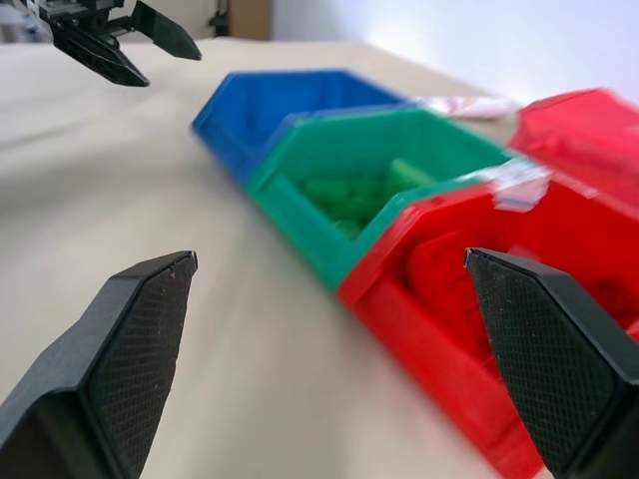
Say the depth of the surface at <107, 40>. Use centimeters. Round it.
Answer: Relative to the camera, the surface at <107, 40> sits at a depth of 31 cm.
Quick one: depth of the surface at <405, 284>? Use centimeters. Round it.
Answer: Seen from the camera, the surface at <405, 284> lies at a depth of 21 cm.
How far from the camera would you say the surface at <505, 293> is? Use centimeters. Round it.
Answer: The z-distance from the camera to the surface at <505, 293> is 8 cm.
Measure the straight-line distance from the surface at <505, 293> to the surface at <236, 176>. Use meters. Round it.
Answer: distance from the surface at <505, 293> to the surface at <236, 176> is roughly 0.25 m
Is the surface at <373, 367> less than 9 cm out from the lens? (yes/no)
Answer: no
